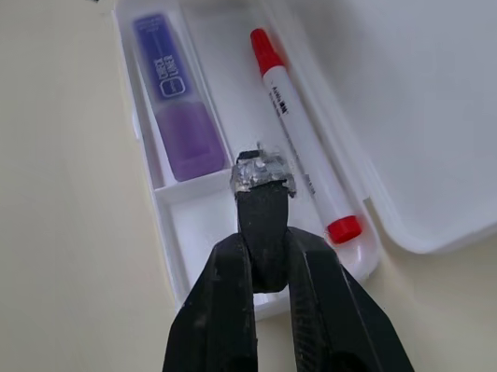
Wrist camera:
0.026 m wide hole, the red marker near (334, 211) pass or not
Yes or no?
yes

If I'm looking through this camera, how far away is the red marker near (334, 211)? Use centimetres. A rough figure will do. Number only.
17

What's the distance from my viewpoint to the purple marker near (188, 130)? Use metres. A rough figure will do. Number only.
0.18

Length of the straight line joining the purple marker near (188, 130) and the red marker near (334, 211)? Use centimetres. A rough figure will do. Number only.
8

